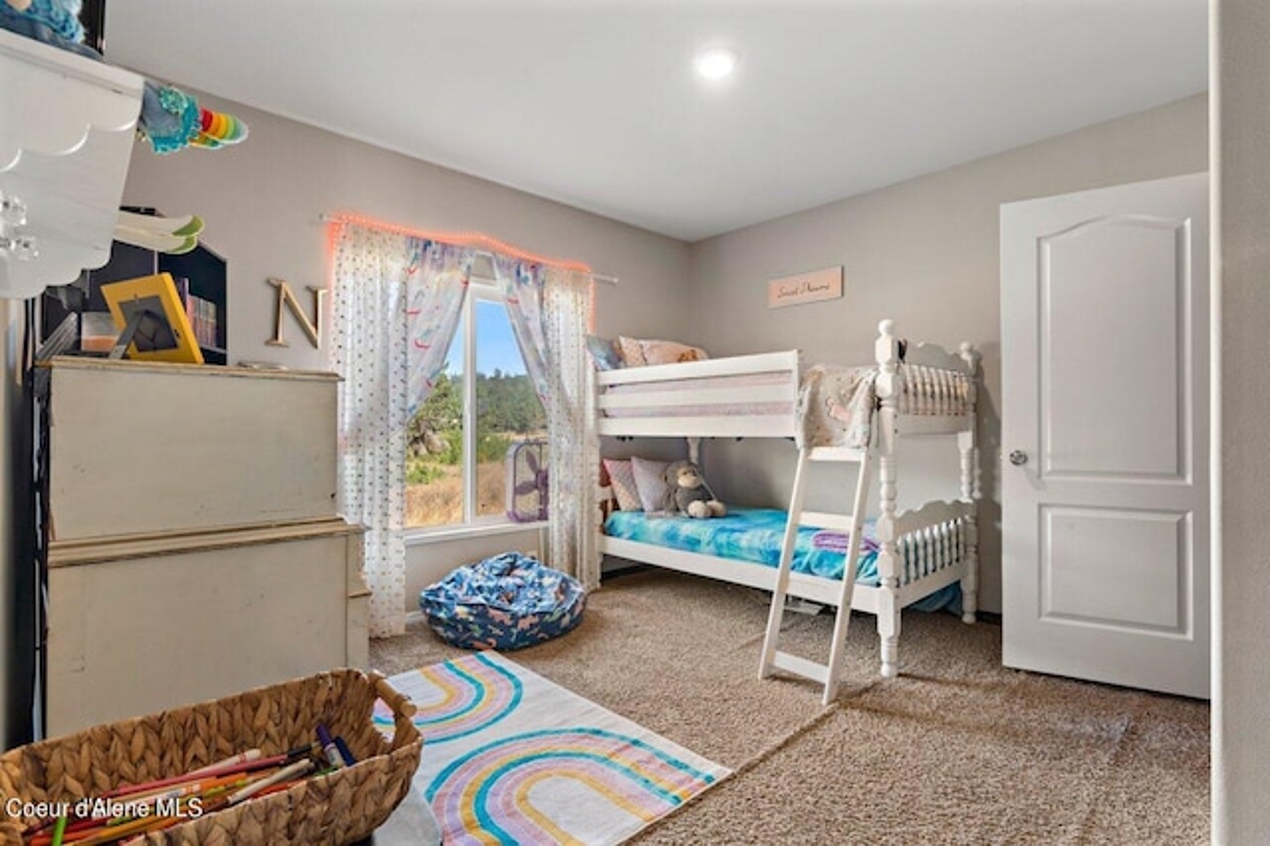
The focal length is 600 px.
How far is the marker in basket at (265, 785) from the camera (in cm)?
75.8
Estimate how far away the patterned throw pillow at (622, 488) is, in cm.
411.3
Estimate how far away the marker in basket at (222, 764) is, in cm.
79.9
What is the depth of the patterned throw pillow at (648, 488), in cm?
404.3
